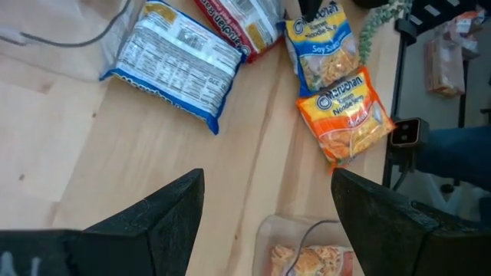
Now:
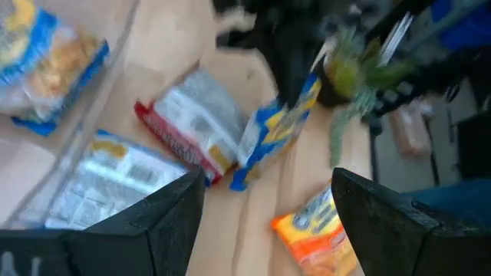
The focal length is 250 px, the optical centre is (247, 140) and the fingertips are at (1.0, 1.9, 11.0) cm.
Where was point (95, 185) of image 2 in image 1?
[152, 41]
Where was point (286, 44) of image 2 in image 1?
out of view
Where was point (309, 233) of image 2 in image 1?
[331, 112]
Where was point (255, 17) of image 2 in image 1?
out of view
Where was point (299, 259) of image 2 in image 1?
[318, 135]
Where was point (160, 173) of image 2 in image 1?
[204, 41]
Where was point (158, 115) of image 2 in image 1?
out of view
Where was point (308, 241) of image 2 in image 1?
[329, 119]
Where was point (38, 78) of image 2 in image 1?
out of view
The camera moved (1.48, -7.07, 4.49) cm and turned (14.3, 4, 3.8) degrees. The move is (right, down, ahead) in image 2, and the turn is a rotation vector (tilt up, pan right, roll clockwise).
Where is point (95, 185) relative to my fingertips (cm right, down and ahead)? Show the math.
In image 1: (152, 41)
Lens distortion: small
Corrected for the turn = (152, 41) rotated by (-14.3, -4, -3.8) degrees = (134, 113)
Shift in y = 113 − 185 = -72 px
Pixels from centre = 113 − 140 = -27 px
Depth = (focal length × move down − pixels from centre × move ahead) / shift = (250 × (-7.07) − (-27) × 4.49) / (-72) = (-1767.5 − (-121.23)) / (-72) = -1646.27 / (-72) = 22.9 cm
Right of the camera ≈ -14.1 cm
Down from the camera ≈ 4.2 cm
Offset = (right, down, depth) − fingertips = (-14.1, 4.2, 22.9) − (1.0, 1.9, 11.0) = (-15.1, 2.3, 11.9) cm
Would closing now pinch that exact spot? no
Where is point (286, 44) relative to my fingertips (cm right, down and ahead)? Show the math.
In image 1: out of view, so can't triangulate
Depth ≈ 23.5 cm
Right of the camera = (x − centre x) × depth / focal length = (286 − 247) × 23.5 / 250 = 3.7 cm
Down from the camera = (y − centre y) × depth / focal length = (44 − 140) × 23.5 / 250 = -9.0 cm
Offset = (right, down, depth) − fingertips = (3.7, -9.0, 23.5) − (1.0, 1.9, 11.0) = (2.7, -10.9, 12.5) cm
Would closing now pinch that exact spot? no
